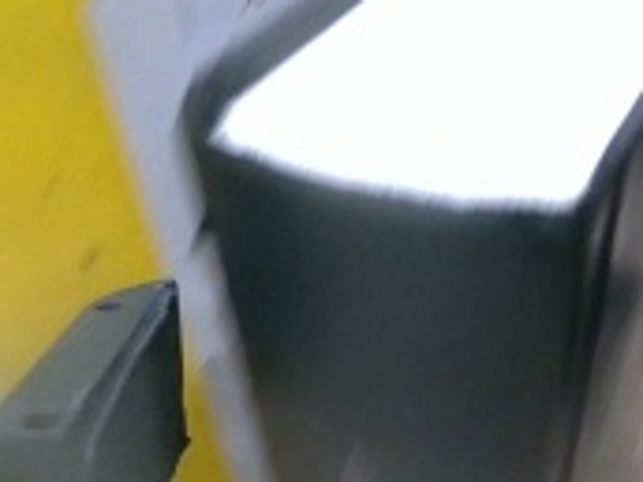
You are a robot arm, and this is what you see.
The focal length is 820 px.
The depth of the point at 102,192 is 13 cm.
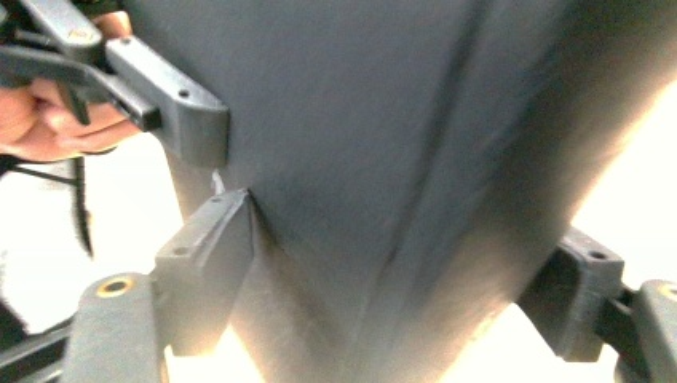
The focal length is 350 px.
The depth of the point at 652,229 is 23 cm.
